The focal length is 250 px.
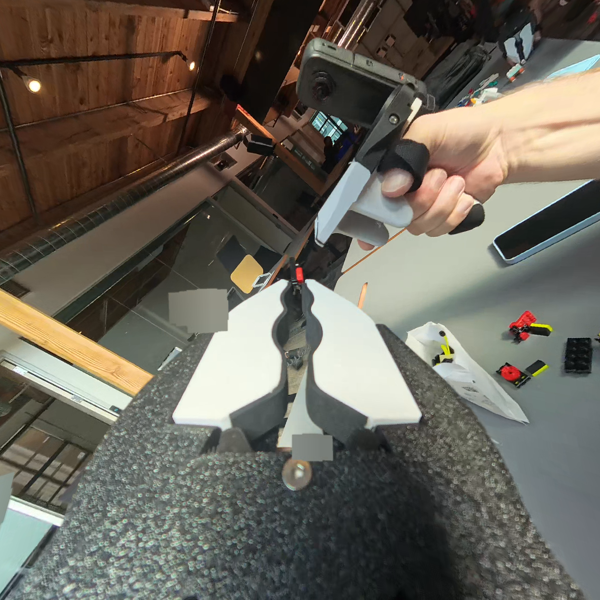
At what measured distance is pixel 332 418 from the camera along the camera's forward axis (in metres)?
0.07

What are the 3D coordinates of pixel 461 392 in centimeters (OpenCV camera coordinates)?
(17.0, 9.7, 26.6)

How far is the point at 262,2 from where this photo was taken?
3.68 m

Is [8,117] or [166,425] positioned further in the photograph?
[8,117]

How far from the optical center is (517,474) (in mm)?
226

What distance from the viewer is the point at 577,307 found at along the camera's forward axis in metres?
0.27

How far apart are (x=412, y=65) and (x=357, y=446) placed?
14.633ft

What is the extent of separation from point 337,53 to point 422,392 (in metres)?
0.26

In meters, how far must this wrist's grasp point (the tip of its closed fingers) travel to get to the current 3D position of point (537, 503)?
0.27

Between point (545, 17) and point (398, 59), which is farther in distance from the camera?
point (398, 59)

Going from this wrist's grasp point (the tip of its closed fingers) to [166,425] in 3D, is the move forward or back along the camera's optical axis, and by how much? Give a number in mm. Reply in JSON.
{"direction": "back", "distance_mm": 82}

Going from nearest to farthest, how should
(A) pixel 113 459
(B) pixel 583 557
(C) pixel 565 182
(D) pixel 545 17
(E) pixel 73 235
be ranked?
(A) pixel 113 459
(B) pixel 583 557
(C) pixel 565 182
(D) pixel 545 17
(E) pixel 73 235

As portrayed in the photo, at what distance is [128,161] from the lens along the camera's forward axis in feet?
13.31

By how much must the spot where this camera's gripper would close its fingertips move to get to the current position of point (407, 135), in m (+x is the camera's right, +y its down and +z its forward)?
(0.080, -0.113, 0.042)

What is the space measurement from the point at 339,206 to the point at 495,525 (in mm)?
162

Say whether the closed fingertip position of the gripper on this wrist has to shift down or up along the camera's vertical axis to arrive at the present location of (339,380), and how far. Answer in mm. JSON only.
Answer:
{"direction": "down", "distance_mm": 32}

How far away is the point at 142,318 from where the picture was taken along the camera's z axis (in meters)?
3.61

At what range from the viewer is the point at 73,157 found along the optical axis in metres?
3.15

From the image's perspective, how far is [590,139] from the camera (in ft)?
0.59

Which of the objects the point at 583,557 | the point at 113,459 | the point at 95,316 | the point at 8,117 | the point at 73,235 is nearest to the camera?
the point at 113,459

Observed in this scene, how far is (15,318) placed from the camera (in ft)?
6.05

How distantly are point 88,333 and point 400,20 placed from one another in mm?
7258

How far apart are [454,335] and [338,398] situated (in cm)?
37.7

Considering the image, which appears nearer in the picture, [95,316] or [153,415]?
[153,415]

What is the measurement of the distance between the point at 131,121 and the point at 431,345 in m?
4.41

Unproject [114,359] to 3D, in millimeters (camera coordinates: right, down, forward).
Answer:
(-1521, 492, 2068)

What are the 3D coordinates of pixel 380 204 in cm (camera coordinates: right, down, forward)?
(5.7, -6.7, 17.8)
